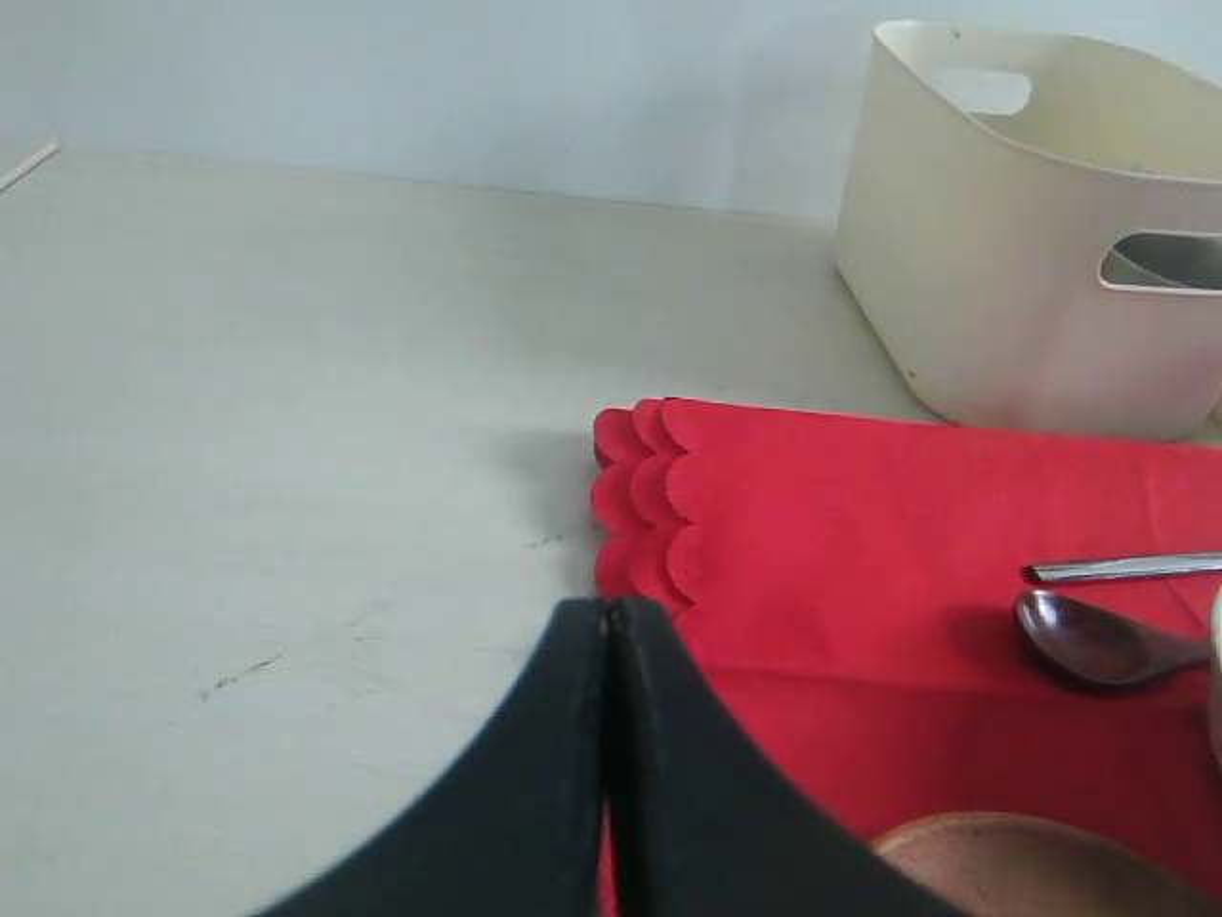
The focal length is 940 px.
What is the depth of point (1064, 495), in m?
0.42
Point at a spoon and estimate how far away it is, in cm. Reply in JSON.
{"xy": [1093, 644], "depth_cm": 34.7}
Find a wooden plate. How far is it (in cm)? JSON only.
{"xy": [995, 864], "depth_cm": 27.7}
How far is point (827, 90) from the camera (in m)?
0.63
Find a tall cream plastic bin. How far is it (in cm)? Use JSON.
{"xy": [982, 220], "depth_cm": 42.4}
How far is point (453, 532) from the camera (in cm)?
38.4
